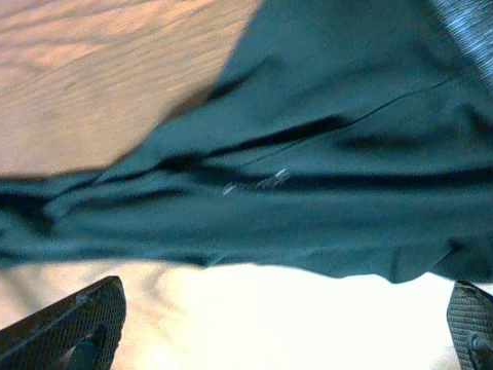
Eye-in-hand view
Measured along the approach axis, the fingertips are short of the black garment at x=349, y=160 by 4 inches.
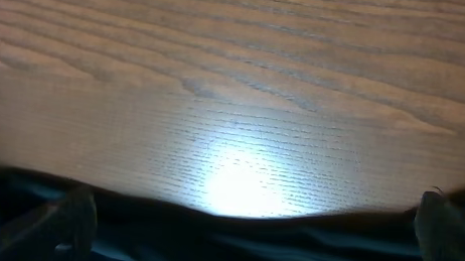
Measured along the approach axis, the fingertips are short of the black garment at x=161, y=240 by 5 inches.
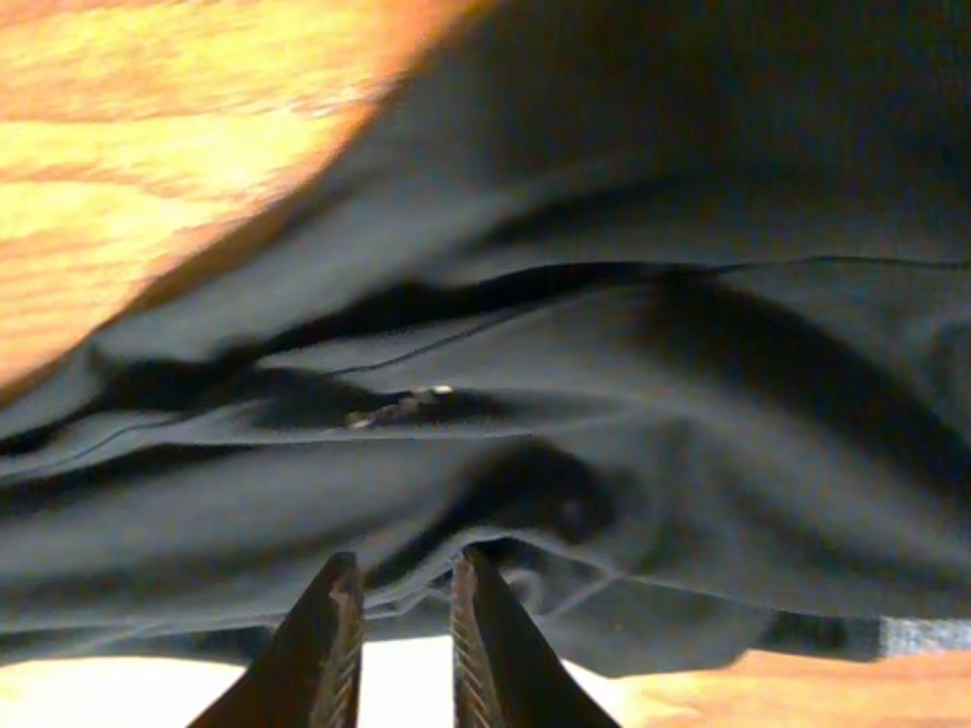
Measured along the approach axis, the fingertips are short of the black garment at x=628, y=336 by 3 inches.
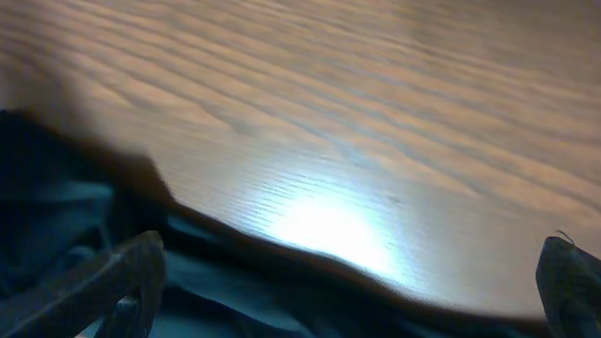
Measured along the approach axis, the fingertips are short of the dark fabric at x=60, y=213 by 6 inches.
